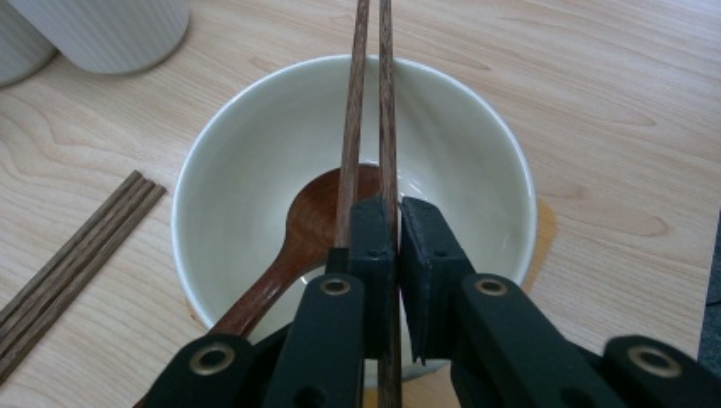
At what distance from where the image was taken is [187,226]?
0.12 m

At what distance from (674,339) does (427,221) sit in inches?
6.05

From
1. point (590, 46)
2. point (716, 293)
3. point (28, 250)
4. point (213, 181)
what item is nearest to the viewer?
point (213, 181)

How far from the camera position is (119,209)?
0.649ft

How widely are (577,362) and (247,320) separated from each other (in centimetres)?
6.7

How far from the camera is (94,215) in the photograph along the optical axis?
19.7cm

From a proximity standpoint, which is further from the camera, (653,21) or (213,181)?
(653,21)

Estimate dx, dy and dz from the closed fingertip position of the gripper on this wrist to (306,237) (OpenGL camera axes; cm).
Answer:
(-2.7, -0.5, -1.8)

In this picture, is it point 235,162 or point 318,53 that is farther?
point 318,53

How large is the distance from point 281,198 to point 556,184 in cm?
14.4

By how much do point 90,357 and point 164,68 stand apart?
17.6 centimetres

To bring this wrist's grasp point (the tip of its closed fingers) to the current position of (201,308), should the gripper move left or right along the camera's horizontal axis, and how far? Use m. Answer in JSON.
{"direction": "left", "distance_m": 0.055}

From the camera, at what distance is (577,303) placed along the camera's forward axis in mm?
171

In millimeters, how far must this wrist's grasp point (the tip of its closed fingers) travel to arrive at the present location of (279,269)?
39

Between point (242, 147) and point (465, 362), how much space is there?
11.6 centimetres

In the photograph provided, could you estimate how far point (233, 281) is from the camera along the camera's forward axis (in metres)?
0.14

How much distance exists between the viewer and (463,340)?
0.07 m

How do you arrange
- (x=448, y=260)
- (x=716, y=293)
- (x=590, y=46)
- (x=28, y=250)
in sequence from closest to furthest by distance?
1. (x=448, y=260)
2. (x=28, y=250)
3. (x=590, y=46)
4. (x=716, y=293)

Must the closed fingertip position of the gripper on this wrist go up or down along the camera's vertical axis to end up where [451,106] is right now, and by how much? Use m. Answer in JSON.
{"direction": "up", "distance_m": 0.045}

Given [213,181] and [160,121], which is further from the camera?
[160,121]

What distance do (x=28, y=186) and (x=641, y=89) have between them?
1.192 ft

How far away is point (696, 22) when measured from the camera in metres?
0.24

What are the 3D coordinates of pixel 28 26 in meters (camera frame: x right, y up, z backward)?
(-0.204, 0.109, -0.226)

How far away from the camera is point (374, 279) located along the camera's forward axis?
0.08m

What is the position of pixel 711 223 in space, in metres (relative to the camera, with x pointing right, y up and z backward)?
(0.177, -0.010, -0.184)

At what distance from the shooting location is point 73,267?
0.18 metres

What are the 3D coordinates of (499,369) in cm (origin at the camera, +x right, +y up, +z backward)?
(2.1, -2.5, -5.6)
